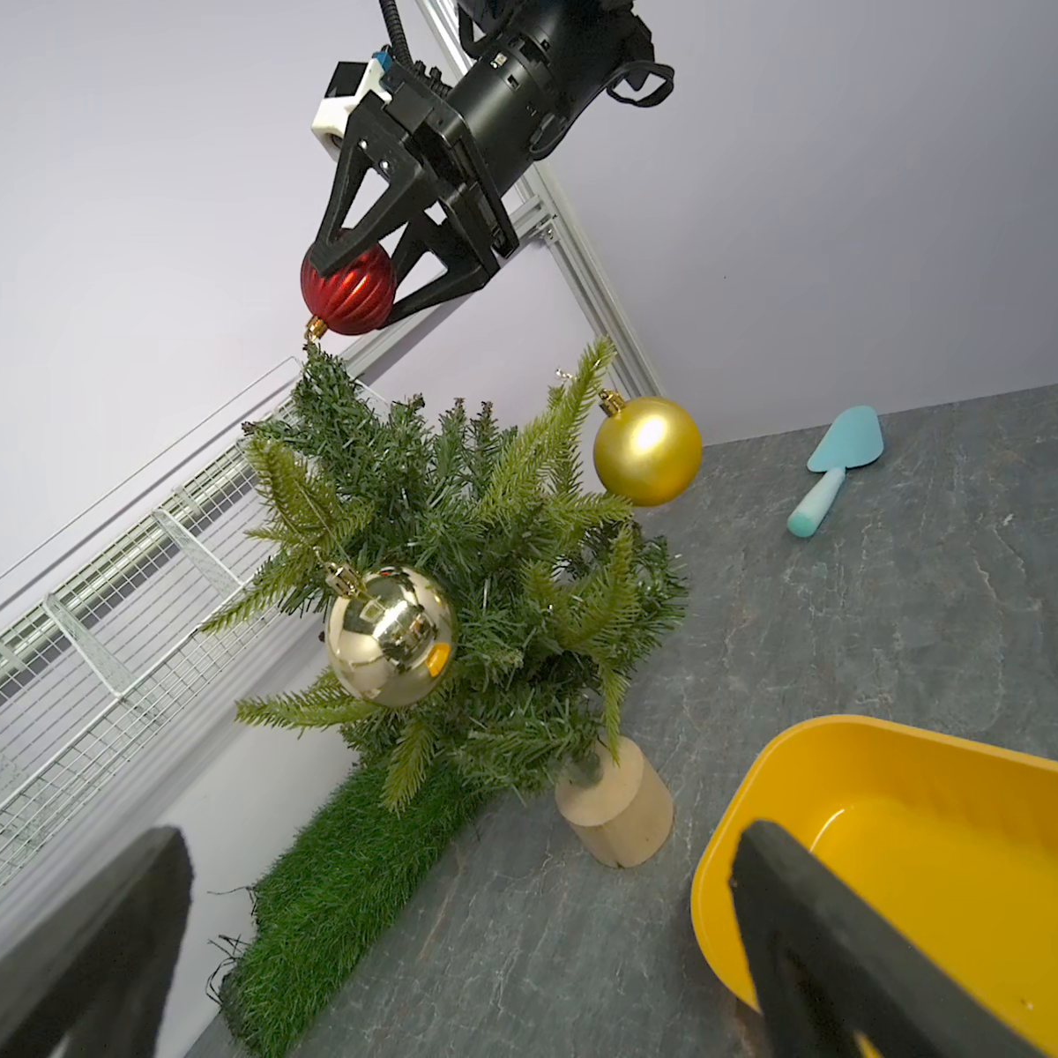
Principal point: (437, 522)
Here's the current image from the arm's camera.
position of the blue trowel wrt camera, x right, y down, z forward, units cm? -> (43.0, -7.5, 63.7)
